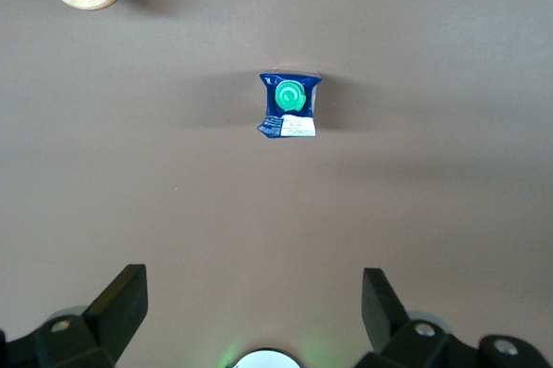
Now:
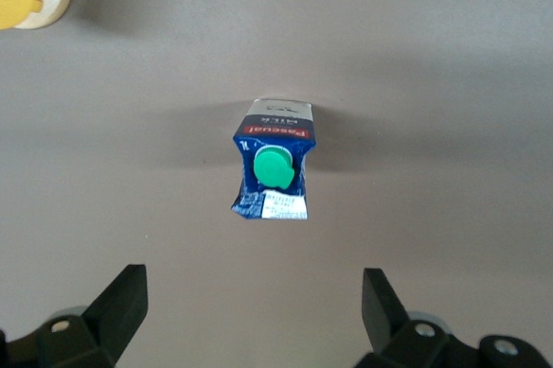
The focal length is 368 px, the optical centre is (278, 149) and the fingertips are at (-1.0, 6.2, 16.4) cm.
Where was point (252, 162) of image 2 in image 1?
[274, 92]
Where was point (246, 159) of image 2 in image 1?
[269, 91]
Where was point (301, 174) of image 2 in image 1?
[311, 101]
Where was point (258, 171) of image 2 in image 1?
[279, 99]
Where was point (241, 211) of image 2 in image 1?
[265, 130]
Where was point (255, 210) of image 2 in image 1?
[275, 130]
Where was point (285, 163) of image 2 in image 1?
[299, 91]
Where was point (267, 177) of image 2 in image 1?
[285, 103]
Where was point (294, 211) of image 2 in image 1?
[305, 129]
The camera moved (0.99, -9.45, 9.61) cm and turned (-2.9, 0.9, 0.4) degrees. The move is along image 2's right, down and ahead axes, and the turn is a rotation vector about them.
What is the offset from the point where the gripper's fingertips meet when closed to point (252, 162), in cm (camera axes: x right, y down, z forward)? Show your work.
Same point in image 1: (274, 92)
Lens distortion: small
Corrected for the turn = (274, 92) rotated by (2.9, -0.9, -0.4) degrees = (268, 73)
Disparity in y = 73 - 162 = -89 px
Pixels from centre = 73 - 149 = -76 px
Depth = (focal length * move down - pixels from centre * move ahead) / disparity = (368 * (-9.45) - (-76) * 9.61) / (-89) = (-3477.6 - (-730.36)) / (-89) = -2747.24 / (-89) = 30.9 cm
Right of the camera = (x - centre x) * depth / focal length = (252 - 278) * 30.9 / 368 = -2.2 cm
Down from the camera = (y - centre y) * depth / focal length = (162 - 149) * 30.9 / 368 = 1.1 cm
From the fingertips = (right, down, depth) - fingertips = (-2.2, 1.1, 30.9) - (-1.0, 6.2, 16.4) = (-1.2, -5.1, 14.5) cm
Is that point where the fingertips would close? no
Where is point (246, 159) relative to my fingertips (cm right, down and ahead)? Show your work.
Same point in image 1: (269, 91)
Lens distortion: small
Corrected for the turn = (269, 91) rotated by (2.9, -0.9, -0.4) degrees = (263, 72)
Disparity in y = 72 - 159 = -87 px
Pixels from centre = 72 - 149 = -77 px
Depth = (focal length * move down - pixels from centre * move ahead) / disparity = (368 * (-9.45) - (-77) * 9.61) / (-87) = (-3477.6 - (-739.97)) / (-87) = -2737.63 / (-87) = 31.5 cm
Right of the camera = (x - centre x) * depth / focal length = (246 - 278) * 31.5 / 368 = -2.7 cm
Down from the camera = (y - centre y) * depth / focal length = (159 - 149) * 31.5 / 368 = 0.9 cm
From the fingertips = (right, down, depth) - fingertips = (-2.7, 0.9, 31.5) - (-1.0, 6.2, 16.4) = (-1.7, -5.3, 15.1) cm
Is that point where the fingertips would close? no
